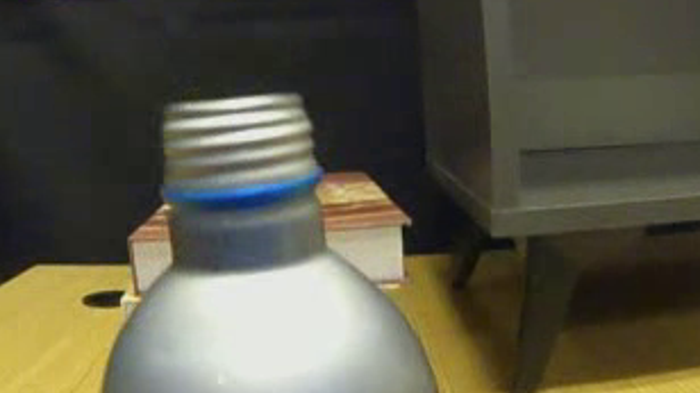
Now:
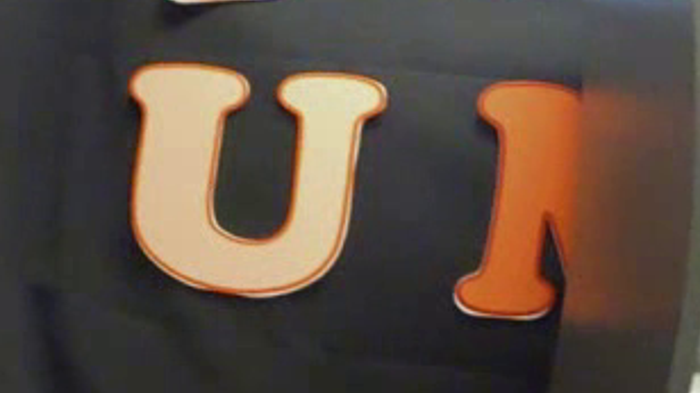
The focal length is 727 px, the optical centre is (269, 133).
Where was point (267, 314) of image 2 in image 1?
[130, 0]
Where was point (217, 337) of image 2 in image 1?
[86, 35]
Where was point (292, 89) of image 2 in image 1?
out of view
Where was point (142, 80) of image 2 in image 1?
out of view
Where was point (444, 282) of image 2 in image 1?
out of view
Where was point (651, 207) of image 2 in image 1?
out of view
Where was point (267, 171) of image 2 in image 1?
out of view
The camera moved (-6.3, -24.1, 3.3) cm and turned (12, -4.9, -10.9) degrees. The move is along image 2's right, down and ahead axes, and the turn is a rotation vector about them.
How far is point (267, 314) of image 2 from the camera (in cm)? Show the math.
In image 1: (130, 0)
Lens distortion: too large to triangulate
Depth ~ 78.0 cm
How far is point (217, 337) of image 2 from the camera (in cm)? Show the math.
In image 1: (86, 35)
Lens distortion: too large to triangulate
Depth ~ 79.0 cm
